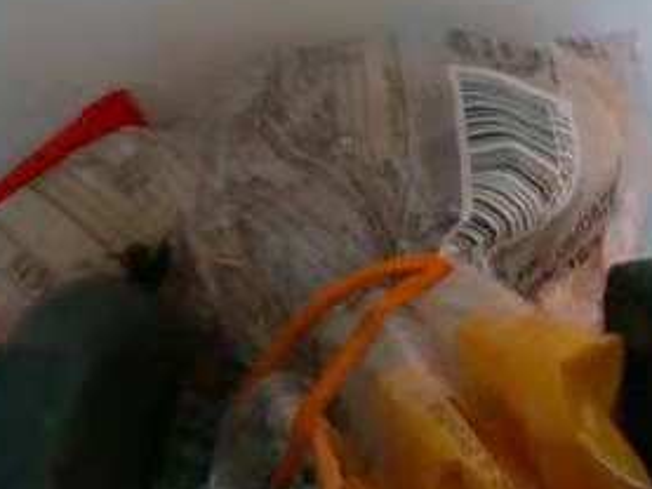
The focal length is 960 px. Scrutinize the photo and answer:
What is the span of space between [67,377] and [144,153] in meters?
0.037

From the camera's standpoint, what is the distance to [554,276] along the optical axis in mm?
102

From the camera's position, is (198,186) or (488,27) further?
(488,27)

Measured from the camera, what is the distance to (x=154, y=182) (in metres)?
0.102

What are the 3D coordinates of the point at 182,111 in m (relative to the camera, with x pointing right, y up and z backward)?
(-0.017, 0.016, -0.117)

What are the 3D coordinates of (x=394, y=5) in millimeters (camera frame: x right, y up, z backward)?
(8, 29, -115)

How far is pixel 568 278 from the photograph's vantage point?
0.103m

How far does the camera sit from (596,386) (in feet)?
0.257

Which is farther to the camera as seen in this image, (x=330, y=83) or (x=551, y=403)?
(x=330, y=83)

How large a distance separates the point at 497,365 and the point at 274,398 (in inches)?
0.79

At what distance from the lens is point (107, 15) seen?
107 millimetres

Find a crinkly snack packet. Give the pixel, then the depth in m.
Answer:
(476,172), 0.099 m

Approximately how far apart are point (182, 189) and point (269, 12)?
0.99 inches

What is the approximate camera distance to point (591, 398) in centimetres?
7.7

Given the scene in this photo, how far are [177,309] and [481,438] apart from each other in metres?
0.034

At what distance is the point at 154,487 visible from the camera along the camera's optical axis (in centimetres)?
9.0

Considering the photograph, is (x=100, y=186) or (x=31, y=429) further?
(x=100, y=186)

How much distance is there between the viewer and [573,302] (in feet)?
0.332
